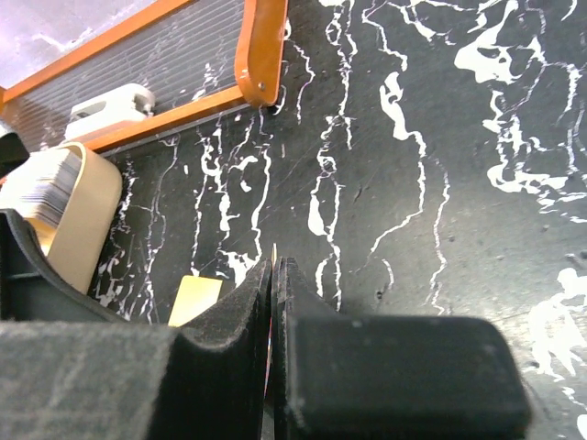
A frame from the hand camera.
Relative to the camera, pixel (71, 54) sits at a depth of 47.2 centimeters.
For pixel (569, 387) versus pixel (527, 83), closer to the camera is pixel (569, 387).
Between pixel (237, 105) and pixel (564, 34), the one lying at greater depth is pixel (237, 105).
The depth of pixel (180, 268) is 25.4 centimeters.
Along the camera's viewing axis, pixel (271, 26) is 27.4 centimeters out.
